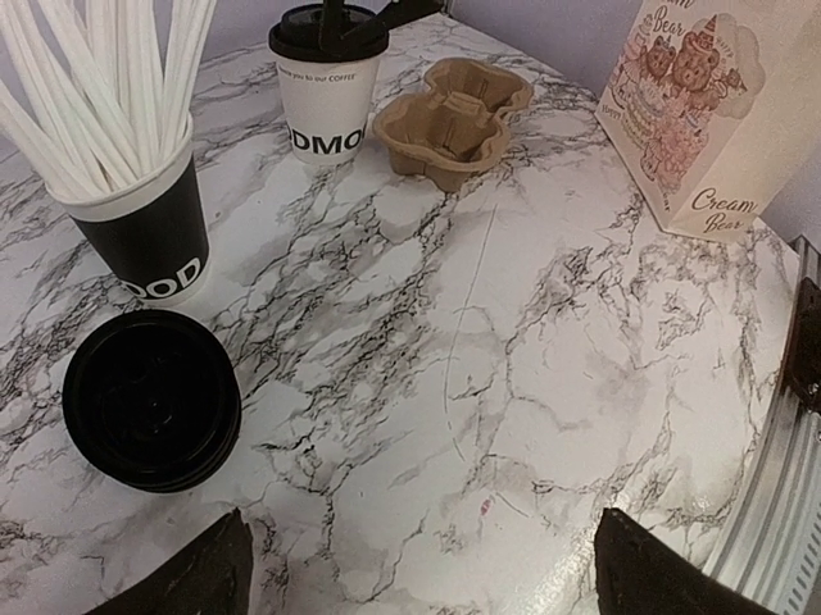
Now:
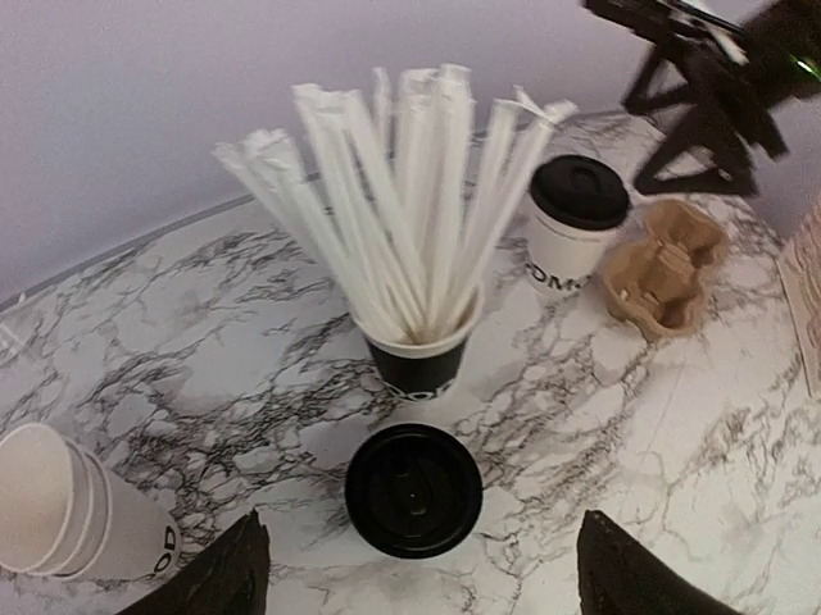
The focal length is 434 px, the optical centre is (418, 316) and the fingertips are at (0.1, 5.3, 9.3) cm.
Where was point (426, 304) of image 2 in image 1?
[135, 156]
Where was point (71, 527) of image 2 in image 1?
out of view
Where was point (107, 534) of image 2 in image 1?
out of view
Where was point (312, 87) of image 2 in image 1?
out of view
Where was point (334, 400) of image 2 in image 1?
[82, 325]
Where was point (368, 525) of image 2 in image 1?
[107, 457]
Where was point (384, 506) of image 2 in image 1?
[124, 428]
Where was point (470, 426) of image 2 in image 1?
[231, 316]
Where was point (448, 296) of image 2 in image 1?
[159, 140]
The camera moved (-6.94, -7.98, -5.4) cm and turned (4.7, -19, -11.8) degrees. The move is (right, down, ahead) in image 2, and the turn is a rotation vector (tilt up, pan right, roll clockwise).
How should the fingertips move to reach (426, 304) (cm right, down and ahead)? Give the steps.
Match in image 1: (135, 156)
Lens distortion: too large to triangulate
Estimated depth ~ 29.6 cm
Right of the camera = (x - centre x) * depth / focal length = (426 - 418) * 29.6 / 434 = 0.5 cm
Down from the camera = (y - centre y) * depth / focal length = (304 - 316) * 29.6 / 434 = -0.8 cm
From the fingertips = (right, down, depth) - fingertips = (0.5, -0.8, 29.6) - (0.1, 5.3, 9.3) = (0.4, -6.1, 20.3) cm
Would the fingertips close on that exact spot? no
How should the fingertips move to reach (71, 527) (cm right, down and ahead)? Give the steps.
Match in image 1: out of view, so can't triangulate
Estimated depth ~ 15.7 cm
Right of the camera ~ -18.2 cm
Down from the camera ~ 11.0 cm
From the fingertips = (right, down, depth) - fingertips = (-18.2, 11.0, 15.7) - (0.1, 5.3, 9.3) = (-18.3, 5.7, 6.4) cm
Would the fingertips close on that exact spot? no
